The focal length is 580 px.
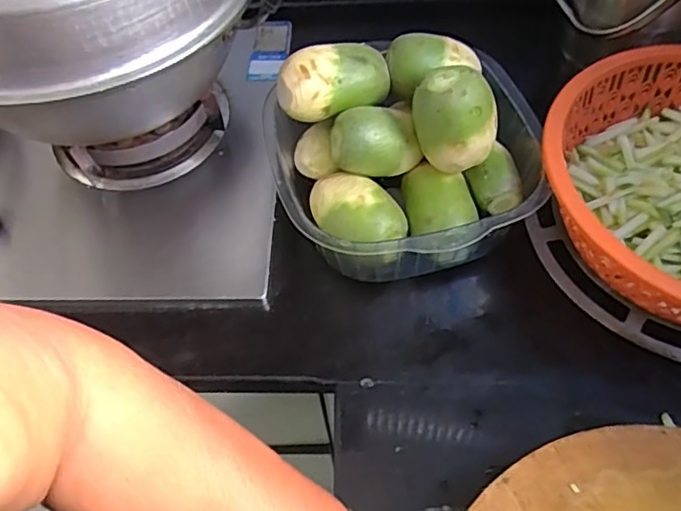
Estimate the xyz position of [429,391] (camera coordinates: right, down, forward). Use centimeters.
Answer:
(7.9, 12.1, 52.4)

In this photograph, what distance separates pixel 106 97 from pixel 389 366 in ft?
1.08

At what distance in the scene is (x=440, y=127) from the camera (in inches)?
20.31

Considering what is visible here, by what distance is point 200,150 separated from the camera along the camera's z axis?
2.151 feet

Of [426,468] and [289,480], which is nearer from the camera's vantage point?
[289,480]

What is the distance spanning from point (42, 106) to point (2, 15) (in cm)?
6.6

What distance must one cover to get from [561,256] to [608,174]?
9.2 centimetres

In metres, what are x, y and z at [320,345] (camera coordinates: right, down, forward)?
(-0.018, 0.083, 0.542)

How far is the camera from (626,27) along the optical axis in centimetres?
59.1

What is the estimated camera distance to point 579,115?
0.58 metres

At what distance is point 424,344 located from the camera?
0.55 meters

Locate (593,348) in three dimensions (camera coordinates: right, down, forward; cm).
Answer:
(22.9, 8.4, 53.4)

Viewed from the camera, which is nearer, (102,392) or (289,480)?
(102,392)

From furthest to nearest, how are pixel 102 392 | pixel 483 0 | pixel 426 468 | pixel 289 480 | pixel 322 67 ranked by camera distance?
pixel 483 0 → pixel 322 67 → pixel 426 468 → pixel 289 480 → pixel 102 392

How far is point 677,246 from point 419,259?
228 millimetres

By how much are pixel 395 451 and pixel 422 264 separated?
17.1 centimetres

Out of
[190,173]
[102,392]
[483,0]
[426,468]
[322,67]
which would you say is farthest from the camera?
[483,0]

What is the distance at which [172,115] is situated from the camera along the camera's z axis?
0.56 m

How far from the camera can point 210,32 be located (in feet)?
1.56

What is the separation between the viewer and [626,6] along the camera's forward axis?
2.032 feet

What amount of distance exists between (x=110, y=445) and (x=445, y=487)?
288mm

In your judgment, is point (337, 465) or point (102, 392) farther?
point (337, 465)

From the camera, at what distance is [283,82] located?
548 millimetres
